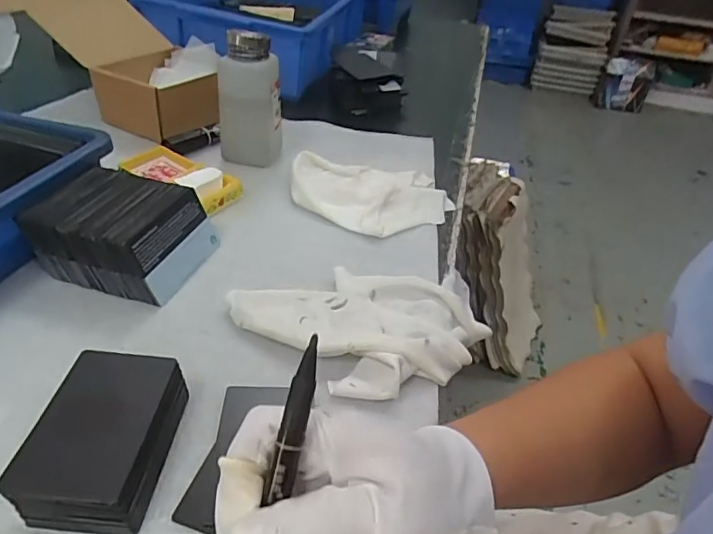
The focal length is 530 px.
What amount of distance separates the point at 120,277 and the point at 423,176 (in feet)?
1.033

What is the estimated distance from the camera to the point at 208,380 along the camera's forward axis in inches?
12.91

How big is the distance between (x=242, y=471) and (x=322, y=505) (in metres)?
0.033

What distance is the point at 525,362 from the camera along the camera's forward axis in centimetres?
141.9

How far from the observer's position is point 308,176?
1.676 ft

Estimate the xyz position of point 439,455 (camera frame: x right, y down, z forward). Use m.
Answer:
(0.036, 0.083, 0.232)

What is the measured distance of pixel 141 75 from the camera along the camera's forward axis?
0.642 metres

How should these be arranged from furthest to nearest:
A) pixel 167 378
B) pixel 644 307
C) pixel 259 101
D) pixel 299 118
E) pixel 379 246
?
pixel 644 307
pixel 299 118
pixel 259 101
pixel 379 246
pixel 167 378

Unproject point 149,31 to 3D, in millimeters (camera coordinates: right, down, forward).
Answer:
(-256, -292, 652)

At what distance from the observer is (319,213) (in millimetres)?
481

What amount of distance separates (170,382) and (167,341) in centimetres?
6.3

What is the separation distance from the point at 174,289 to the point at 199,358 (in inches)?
2.66

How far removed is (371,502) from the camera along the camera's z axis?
197 millimetres

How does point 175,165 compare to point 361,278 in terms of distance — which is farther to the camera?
point 175,165

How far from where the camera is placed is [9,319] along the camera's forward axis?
35.8 centimetres

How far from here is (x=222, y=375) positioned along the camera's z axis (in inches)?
13.02

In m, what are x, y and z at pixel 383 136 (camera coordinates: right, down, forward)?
(0.031, -0.155, 0.625)

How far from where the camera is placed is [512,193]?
1.280 m

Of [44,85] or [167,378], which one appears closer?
[167,378]

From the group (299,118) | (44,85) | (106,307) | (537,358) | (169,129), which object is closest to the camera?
(106,307)

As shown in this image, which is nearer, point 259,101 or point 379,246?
point 379,246

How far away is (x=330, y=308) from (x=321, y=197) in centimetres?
15.5

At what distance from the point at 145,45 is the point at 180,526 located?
23.73 inches
